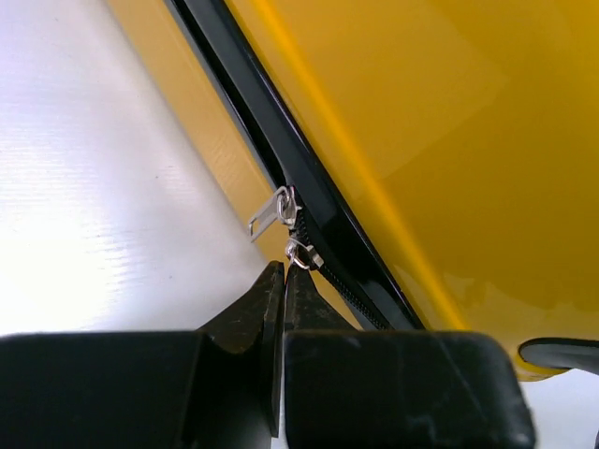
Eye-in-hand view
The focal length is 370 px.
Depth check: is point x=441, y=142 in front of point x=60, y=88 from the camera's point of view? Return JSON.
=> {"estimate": true}
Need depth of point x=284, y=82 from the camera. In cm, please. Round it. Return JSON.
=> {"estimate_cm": 11}
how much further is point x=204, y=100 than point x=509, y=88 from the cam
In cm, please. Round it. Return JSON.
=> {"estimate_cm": 8}
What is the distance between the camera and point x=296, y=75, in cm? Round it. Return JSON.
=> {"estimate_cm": 10}
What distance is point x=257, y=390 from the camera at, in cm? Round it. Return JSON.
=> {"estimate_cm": 5}
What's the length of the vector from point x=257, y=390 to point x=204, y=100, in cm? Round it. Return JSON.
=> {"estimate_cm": 14}
